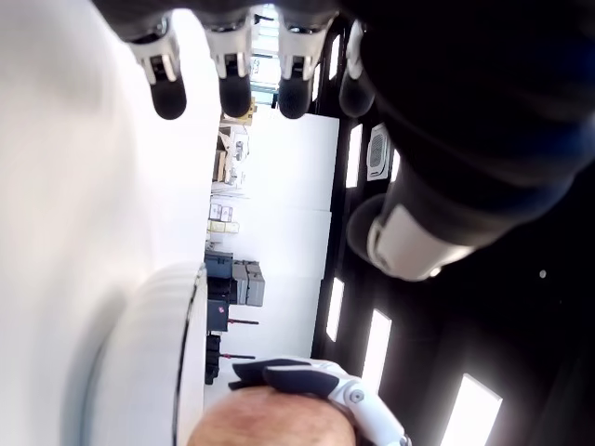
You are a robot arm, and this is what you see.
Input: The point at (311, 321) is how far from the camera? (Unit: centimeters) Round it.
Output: I'd estimate 400 centimeters.
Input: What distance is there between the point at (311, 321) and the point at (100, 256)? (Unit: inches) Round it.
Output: My estimate is 158 inches.
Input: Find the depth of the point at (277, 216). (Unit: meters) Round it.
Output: Roughly 3.82 meters.
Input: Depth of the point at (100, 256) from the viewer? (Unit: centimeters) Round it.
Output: 13 centimeters or so.
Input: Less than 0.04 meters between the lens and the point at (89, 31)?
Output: no
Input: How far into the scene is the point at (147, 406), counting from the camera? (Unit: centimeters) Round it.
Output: Looks like 9 centimeters.
